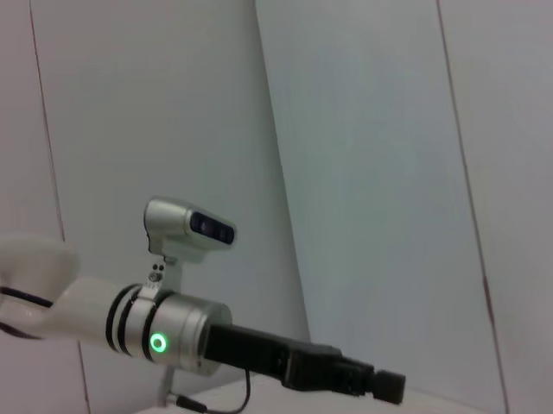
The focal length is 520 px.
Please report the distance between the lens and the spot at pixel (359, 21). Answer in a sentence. The z-distance from the camera to the spot at pixel (359, 21) is 698 millimeters.
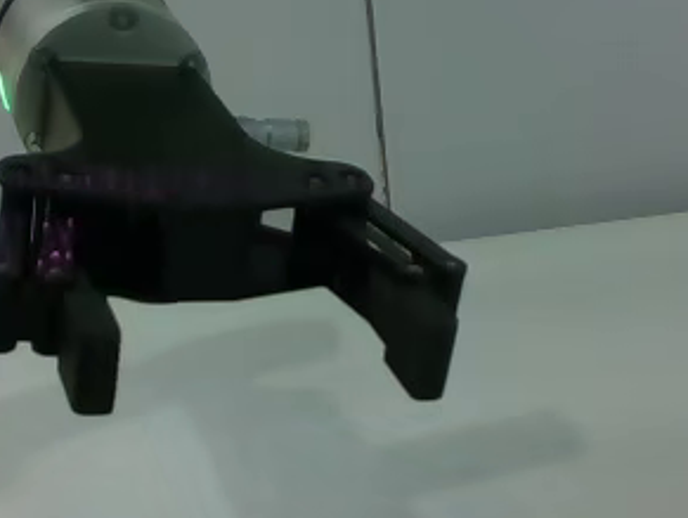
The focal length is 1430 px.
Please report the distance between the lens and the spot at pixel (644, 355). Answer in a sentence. The z-distance from the camera to the spot at pixel (644, 355) is 651 millimeters.
